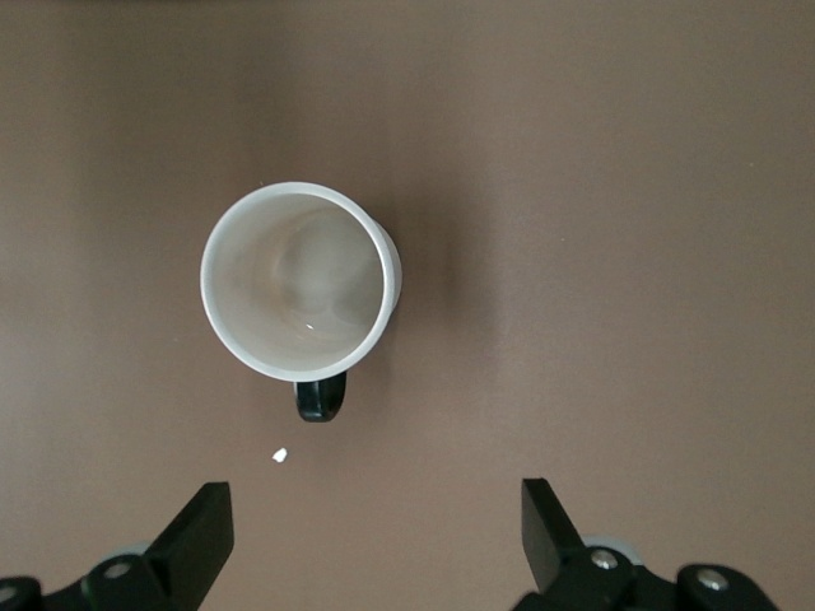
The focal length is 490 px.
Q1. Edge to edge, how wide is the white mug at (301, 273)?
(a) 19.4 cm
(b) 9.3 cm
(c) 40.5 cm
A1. b

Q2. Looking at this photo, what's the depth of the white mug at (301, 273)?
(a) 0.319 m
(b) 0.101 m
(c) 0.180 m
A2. a

